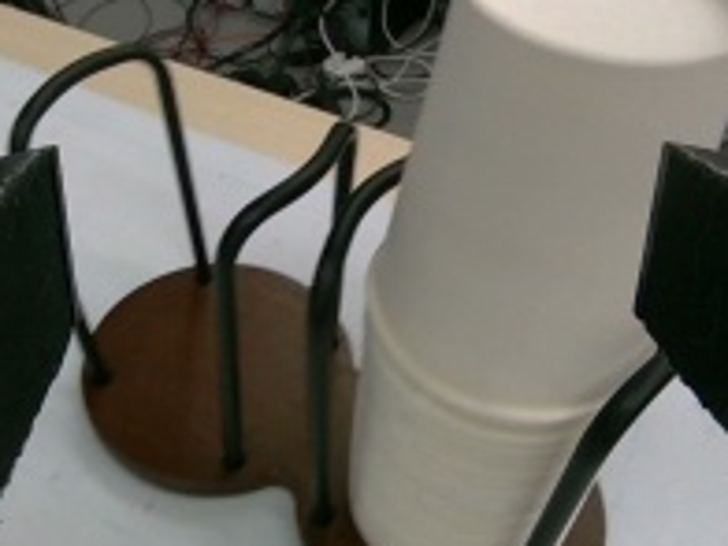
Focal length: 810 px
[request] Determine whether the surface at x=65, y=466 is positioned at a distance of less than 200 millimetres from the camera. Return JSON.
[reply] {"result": false}
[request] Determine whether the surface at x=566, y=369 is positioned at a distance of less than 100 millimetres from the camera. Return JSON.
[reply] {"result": false}
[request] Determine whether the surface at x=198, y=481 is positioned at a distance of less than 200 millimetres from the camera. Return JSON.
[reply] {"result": false}
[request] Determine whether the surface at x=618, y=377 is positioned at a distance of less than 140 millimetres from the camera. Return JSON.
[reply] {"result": false}
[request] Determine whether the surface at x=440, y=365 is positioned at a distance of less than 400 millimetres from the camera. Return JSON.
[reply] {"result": true}
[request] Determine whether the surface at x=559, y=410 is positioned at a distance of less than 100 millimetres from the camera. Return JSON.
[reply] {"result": false}
